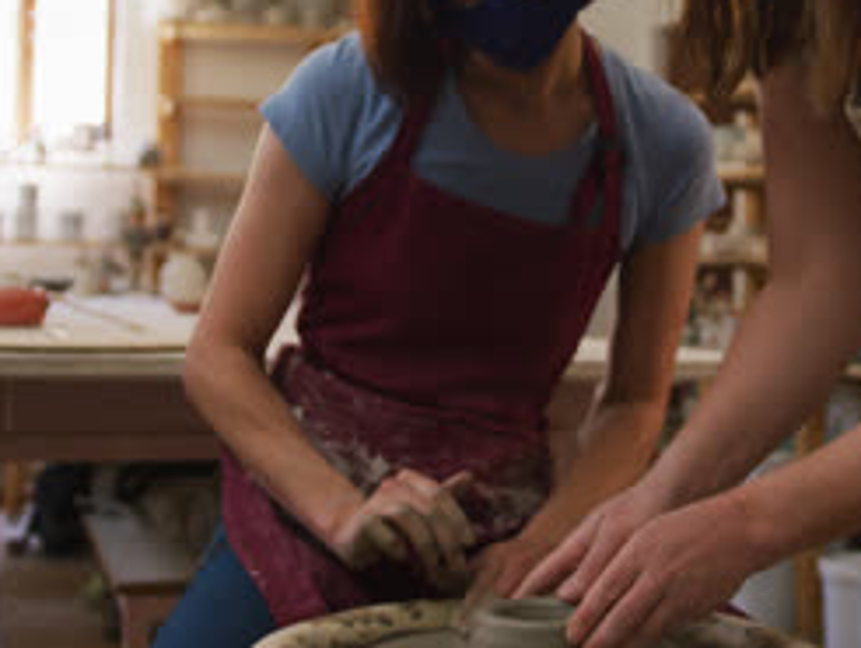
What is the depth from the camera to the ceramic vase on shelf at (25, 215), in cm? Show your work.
Edge pixels: (30, 181), (25, 242)
Physical size parallel to the image plane ~ 29.8 cm
Apparent size = sqrt((30 - 25)**2 + (242 - 181)**2) = 61 px
Focal length ~ 1350 px
Distance from the camera = focal length * physical size / apparent size = 1350 * 29.8 / 61 = 659.5 cm
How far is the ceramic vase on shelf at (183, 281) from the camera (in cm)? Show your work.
Edge pixels: (183, 249), (183, 312)
Physical size parallel to the image plane ~ 17.3 cm
Apparent size = 312 - 249 = 63 px
Distance from the camera = focal length * physical size / apparent size = 1350 * 17.3 / 63 = 370.7 cm
